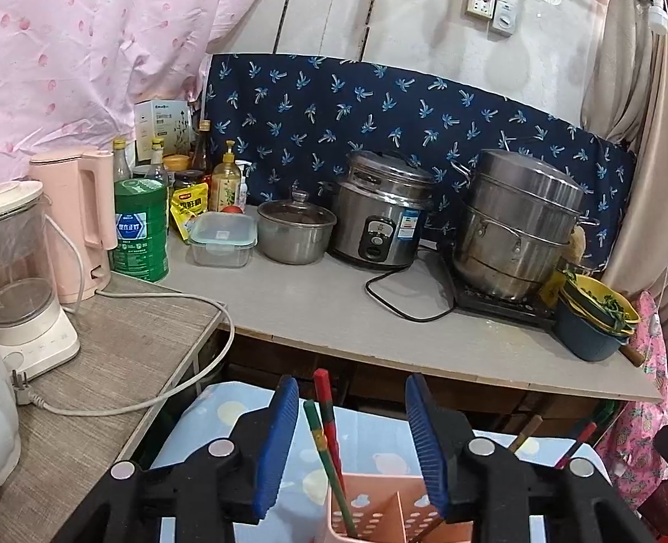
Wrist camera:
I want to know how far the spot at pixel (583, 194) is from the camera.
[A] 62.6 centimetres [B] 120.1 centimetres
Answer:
[A]
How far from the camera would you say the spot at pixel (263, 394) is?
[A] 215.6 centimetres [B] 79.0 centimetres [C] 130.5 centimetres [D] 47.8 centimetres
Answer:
[D]
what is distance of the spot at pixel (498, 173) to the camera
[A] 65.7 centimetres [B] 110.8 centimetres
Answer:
[A]
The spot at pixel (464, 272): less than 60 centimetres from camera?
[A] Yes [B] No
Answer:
[B]
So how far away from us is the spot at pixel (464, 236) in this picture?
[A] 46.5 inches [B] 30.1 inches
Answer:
[B]
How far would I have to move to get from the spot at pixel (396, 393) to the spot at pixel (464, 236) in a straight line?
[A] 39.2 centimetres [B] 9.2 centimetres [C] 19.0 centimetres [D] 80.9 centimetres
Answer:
[A]
